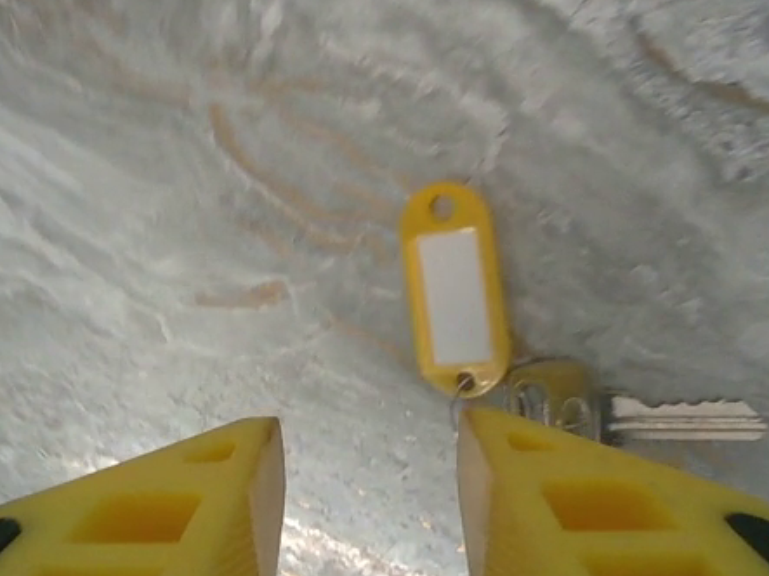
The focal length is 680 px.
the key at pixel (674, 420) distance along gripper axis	3.9cm
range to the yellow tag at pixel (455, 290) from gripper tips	6.7cm
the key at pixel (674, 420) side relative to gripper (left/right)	right
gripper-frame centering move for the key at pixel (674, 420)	right by 6.5cm, down by 3.4cm
